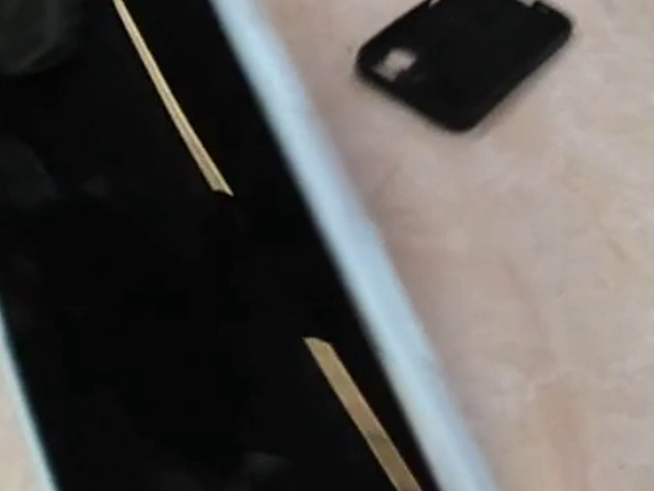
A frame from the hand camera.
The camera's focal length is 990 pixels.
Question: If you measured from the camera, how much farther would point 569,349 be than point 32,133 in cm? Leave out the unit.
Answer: 24.4

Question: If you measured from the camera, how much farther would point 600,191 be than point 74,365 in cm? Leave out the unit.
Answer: 33.2

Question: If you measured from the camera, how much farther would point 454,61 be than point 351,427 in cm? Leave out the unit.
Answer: 39.9

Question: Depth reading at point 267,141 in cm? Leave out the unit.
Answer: 15.9

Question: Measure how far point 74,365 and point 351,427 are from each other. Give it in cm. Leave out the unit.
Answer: 5.5

